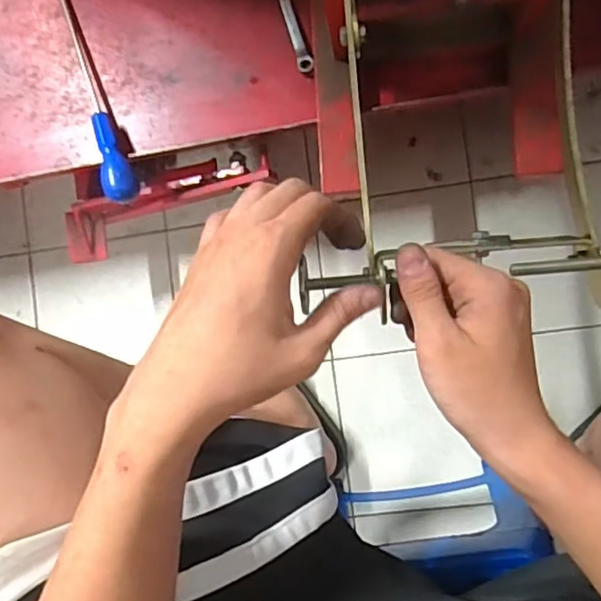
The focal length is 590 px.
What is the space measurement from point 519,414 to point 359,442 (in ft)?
1.55

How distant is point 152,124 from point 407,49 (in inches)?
10.29

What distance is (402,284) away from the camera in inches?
12.34

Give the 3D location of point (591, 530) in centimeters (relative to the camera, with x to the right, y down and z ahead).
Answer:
(14.1, 11.1, 27.9)

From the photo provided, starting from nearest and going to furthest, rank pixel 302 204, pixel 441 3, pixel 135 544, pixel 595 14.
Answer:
pixel 135 544 < pixel 302 204 < pixel 441 3 < pixel 595 14

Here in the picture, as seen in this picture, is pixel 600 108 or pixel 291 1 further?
pixel 600 108

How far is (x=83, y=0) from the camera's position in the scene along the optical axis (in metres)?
0.62

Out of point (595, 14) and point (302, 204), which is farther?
point (595, 14)

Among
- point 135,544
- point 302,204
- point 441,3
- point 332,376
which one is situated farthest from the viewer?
point 332,376

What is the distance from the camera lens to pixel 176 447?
0.869 feet

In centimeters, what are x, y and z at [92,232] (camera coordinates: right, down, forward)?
(-23.7, -7.7, 68.3)

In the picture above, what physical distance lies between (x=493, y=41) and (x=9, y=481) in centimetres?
50.8

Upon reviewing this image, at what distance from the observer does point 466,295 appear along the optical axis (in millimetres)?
307

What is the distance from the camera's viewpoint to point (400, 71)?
574 millimetres

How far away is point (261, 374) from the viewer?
10.75 inches

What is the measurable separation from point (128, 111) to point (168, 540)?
46.6 cm

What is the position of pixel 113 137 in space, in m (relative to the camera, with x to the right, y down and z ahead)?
(-0.183, -0.158, 0.588)

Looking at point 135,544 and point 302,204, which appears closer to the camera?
point 135,544

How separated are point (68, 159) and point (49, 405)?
37.6 cm

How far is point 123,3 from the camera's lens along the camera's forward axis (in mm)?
622

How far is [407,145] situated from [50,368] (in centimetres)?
53.9

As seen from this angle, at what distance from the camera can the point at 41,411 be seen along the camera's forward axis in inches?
12.77

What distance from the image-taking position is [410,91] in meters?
0.58
